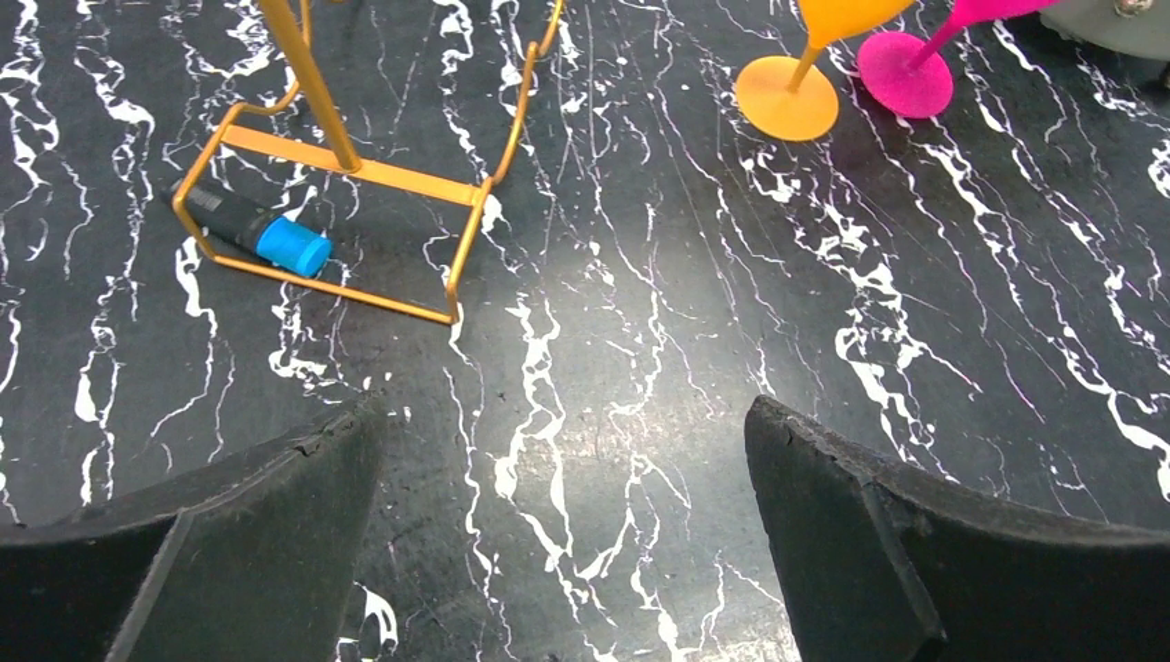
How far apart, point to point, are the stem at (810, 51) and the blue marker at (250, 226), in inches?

14.1

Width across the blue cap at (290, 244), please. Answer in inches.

1.0

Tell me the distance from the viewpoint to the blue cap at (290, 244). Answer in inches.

13.2

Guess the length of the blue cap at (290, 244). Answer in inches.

1.5

